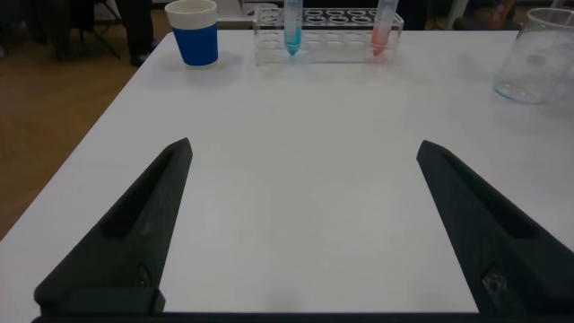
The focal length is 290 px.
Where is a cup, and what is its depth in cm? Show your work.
Location: (192, 13)
Opposite edges: (174, 34), (216, 33)
Apparent size = √((216 − 174)² + (34 − 33)²) = 42 px
Actual size ≈ 6.3 cm
Distance from the camera = focal length × actual size / apparent size = 290 × 6.3 / 42 = 43.5 cm
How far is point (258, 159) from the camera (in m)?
0.322
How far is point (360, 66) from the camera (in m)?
0.491
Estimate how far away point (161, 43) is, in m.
0.559
